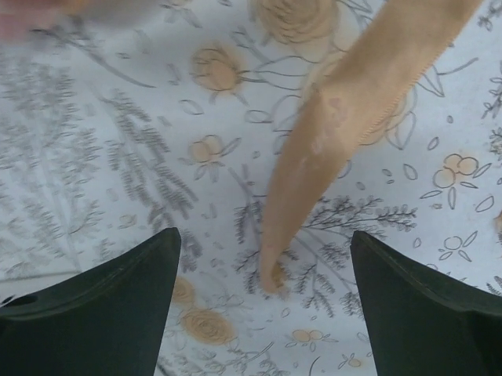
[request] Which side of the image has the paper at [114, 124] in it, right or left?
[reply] left
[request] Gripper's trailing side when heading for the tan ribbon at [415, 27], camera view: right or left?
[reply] left
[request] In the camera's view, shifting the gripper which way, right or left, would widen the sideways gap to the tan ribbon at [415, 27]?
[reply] left
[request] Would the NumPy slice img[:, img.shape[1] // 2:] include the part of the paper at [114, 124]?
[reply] no
